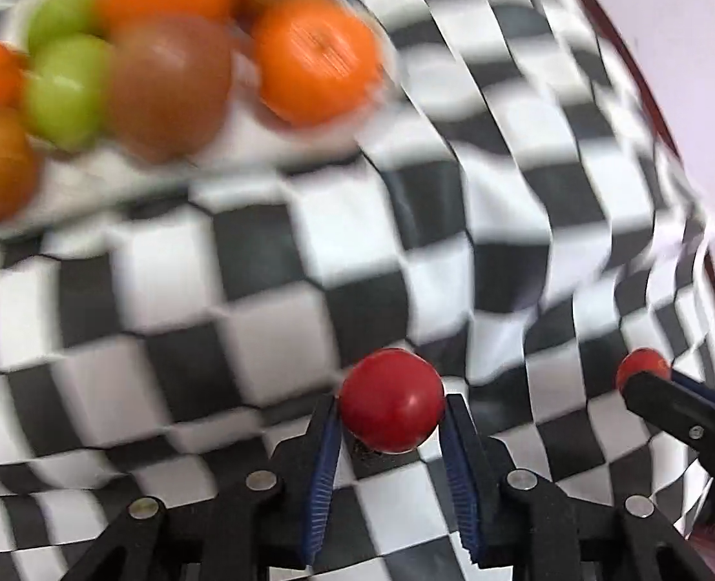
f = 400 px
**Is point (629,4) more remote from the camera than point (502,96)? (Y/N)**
Y

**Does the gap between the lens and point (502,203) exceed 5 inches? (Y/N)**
Y

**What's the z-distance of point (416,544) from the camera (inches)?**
about 7 inches

